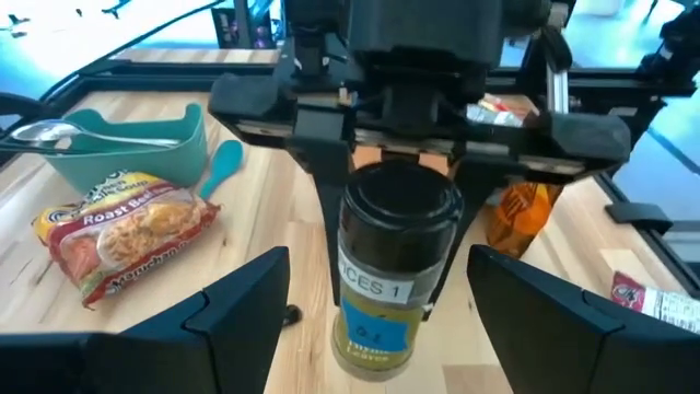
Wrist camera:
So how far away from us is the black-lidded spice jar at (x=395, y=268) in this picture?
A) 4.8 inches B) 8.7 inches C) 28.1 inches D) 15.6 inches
A
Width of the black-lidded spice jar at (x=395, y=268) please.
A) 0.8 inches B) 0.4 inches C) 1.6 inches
C
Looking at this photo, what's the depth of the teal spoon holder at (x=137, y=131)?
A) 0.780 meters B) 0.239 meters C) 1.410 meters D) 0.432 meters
D
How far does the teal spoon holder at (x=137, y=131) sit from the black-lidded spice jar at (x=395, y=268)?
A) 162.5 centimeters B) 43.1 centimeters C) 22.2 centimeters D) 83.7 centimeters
B
